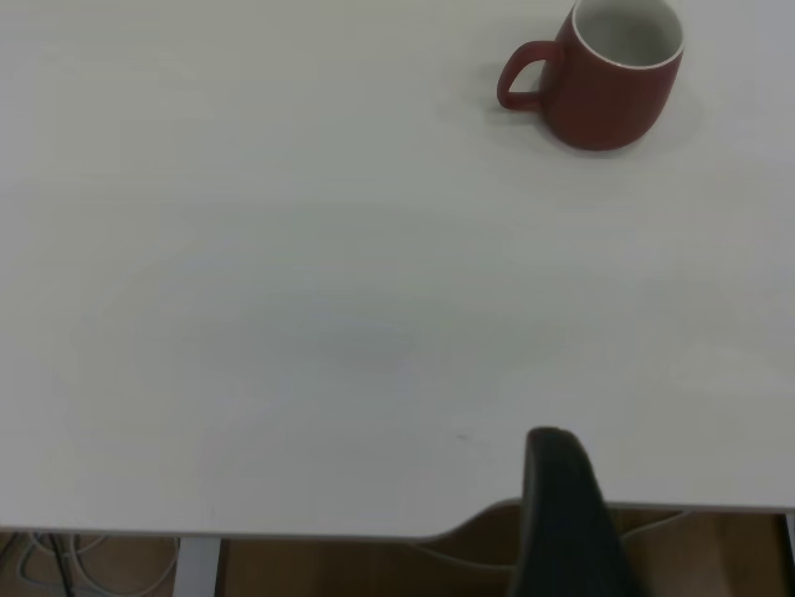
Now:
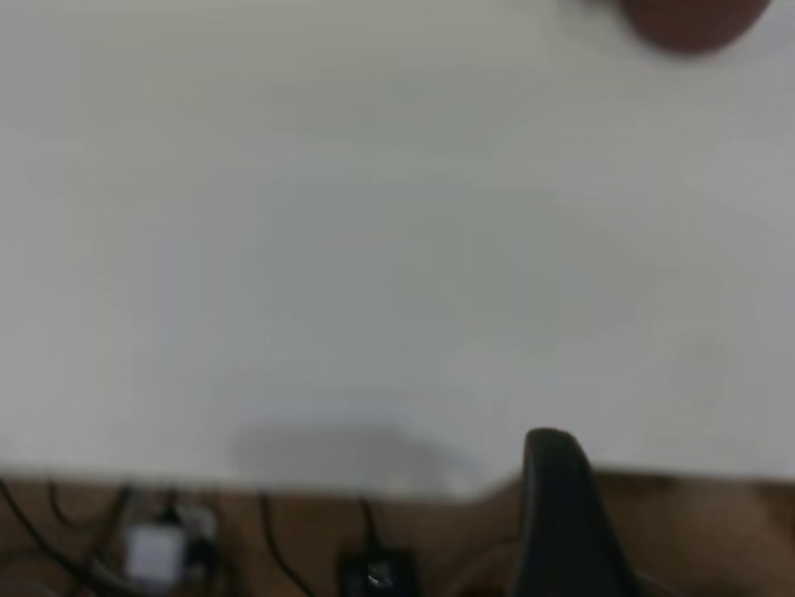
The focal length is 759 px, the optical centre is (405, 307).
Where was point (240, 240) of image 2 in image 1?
[205, 304]
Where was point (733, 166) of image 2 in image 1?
[653, 233]
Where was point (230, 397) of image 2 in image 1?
[191, 450]
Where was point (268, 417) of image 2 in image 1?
[229, 468]
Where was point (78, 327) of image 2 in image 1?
[41, 389]
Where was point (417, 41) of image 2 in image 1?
[368, 140]
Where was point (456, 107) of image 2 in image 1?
[404, 190]
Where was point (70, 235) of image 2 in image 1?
[40, 304]
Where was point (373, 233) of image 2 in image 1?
[332, 295]
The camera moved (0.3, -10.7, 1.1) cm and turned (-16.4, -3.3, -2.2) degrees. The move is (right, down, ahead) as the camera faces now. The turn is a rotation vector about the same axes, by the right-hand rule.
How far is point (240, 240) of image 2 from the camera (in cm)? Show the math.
Match in image 1: (205, 304)
Lens distortion: small
With the camera's turn undone = (205, 304) rotated by (16.4, 3.3, 2.2) degrees = (248, 75)
Disparity in y = 75 - 240 = -165 px
Pixels from centre = 75 - 307 = -232 px
Depth = (focal length * move down - pixels from centre * move ahead) / disparity = (759 * (-10.7) - (-232) * 1.1) / (-165) = (-8121.3 - (-255.2)) / (-165) = -7866.1 / (-165) = 47.7 cm
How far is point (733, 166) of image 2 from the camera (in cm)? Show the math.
Match in image 1: (653, 233)
Lens distortion: small
With the camera's turn undone = (653, 233) rotated by (16.4, 3.3, 2.2) degrees = (730, 8)
Disparity in y = 8 - 166 = -158 px
Pixels from centre = 8 - 307 = -299 px
Depth = (focal length * move down - pixels from centre * move ahead) / disparity = (759 * (-10.7) - (-299) * 1.1) / (-158) = (-8121.3 - (-328.9)) / (-158) = -7792.4 / (-158) = 49.3 cm
